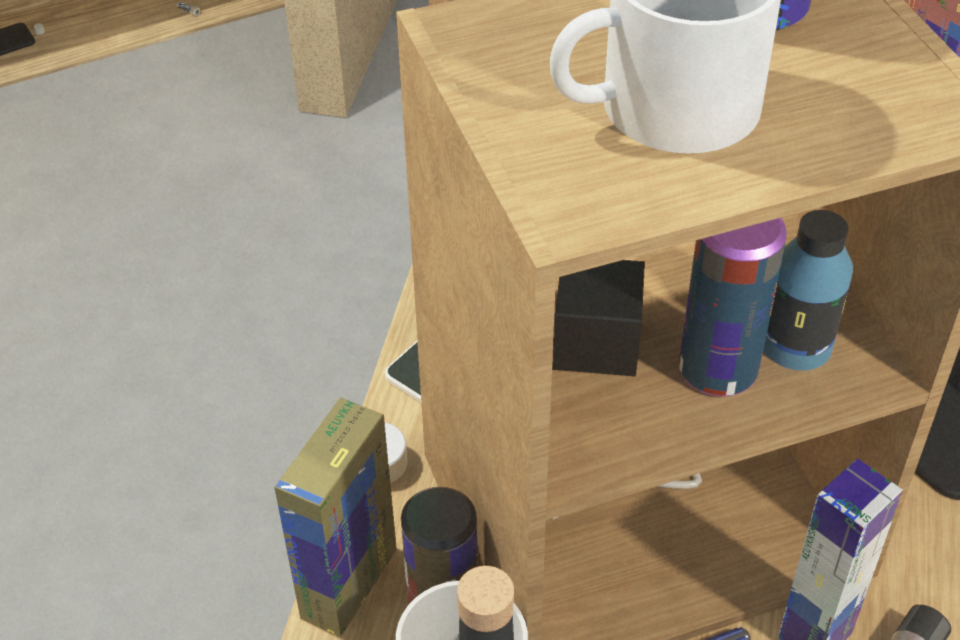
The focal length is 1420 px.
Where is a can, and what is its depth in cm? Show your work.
Position in the image: (438, 538)
Edge pixels: (435, 487), (444, 582)
Size in the image = √((444 − 435)² + (582 − 487)²) = 95 px
Real size ≈ 6.7 cm
Depth = focal length × real size / size in the image = 1420 × 6.7 / 95 = 100.1 cm
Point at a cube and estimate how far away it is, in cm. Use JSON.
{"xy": [600, 319], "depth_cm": 91.1}
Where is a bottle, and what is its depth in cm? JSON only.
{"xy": [810, 293], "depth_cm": 89.8}
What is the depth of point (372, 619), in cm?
108.5
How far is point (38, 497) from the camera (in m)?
1.980
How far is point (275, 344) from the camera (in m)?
2.169
